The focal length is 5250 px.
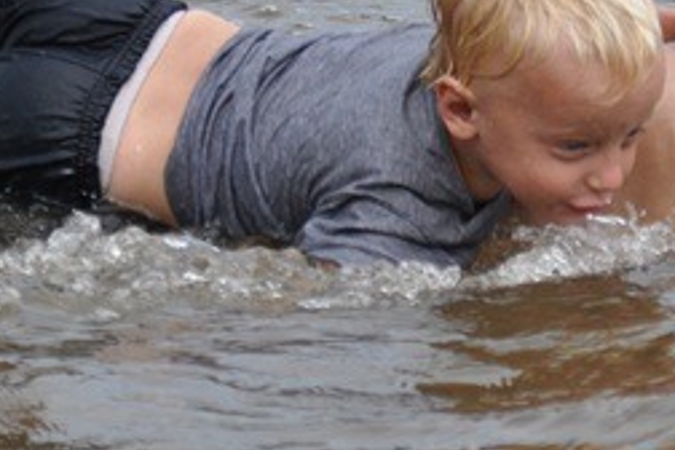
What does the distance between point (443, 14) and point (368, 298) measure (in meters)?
0.61

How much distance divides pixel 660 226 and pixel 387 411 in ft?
6.68

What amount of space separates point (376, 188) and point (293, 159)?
345 millimetres

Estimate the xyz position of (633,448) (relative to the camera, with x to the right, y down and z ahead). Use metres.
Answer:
(0.40, 0.30, 7.15)

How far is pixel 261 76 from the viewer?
9845mm

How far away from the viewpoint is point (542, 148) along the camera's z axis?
29.4 feet

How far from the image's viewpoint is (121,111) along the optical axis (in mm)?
9946

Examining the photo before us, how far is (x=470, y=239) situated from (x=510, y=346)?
1028mm

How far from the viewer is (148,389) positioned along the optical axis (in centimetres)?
783

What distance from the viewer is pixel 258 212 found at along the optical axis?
9608 millimetres

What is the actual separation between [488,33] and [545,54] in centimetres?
14

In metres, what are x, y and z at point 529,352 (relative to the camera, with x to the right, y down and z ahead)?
(0.30, 0.20, 8.27)

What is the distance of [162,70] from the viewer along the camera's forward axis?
10052 mm

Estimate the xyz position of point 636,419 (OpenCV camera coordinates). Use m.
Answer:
(0.42, 0.27, 7.40)

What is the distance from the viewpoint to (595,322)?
28.2 ft

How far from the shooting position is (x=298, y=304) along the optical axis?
29.0 ft

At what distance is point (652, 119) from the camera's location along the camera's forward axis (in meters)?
9.73

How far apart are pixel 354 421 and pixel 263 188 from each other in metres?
2.06
